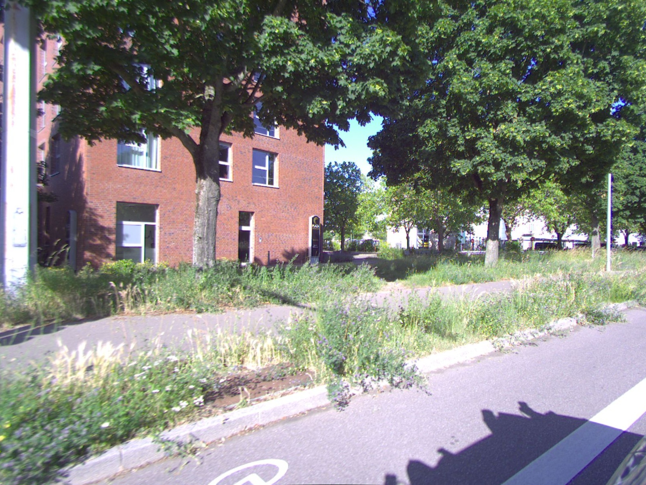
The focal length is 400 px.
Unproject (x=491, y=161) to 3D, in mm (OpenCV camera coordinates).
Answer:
(5208, -2415, 12189)

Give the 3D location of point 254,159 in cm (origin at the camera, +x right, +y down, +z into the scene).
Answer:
(-480, -562, 2833)

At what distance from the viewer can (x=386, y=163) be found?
61.2 feet

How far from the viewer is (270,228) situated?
25.2 meters

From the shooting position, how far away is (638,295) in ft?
30.5

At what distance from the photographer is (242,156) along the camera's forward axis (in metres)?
23.7

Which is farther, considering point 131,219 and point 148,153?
point 131,219

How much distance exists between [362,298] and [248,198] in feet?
55.5

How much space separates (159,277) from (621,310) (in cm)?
819

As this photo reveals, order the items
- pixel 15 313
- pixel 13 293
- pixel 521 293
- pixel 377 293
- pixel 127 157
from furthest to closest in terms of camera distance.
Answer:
1. pixel 127 157
2. pixel 377 293
3. pixel 521 293
4. pixel 13 293
5. pixel 15 313

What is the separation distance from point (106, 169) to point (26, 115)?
13.4 m

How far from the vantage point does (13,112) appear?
6.26 meters

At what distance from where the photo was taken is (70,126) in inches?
329

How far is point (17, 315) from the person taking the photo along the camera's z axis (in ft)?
18.8

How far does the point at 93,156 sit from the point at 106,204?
2.11 meters

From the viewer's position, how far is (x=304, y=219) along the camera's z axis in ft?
88.8

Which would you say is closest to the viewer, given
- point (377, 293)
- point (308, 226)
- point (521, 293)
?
point (521, 293)

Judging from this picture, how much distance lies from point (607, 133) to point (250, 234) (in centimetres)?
1831

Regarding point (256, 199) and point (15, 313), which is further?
point (256, 199)

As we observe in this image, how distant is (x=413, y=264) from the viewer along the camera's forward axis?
20242mm

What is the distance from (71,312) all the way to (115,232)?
1436 cm

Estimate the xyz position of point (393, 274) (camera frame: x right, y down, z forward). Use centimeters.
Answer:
(325, 142, 1844)
